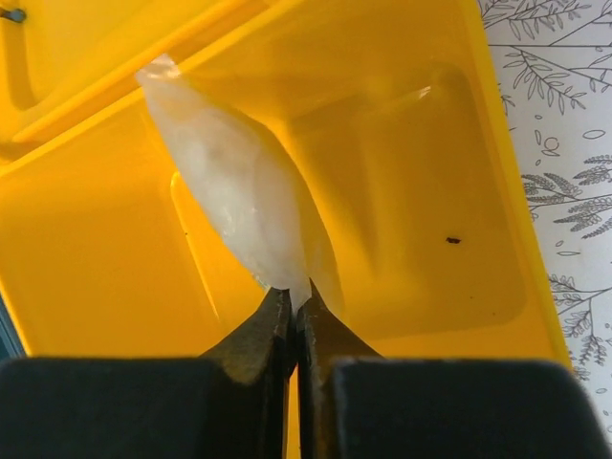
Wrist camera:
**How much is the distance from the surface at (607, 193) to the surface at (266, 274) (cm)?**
16.6 cm.

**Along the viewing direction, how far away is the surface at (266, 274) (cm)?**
12.9 cm.

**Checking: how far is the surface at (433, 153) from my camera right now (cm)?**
21.3 cm.

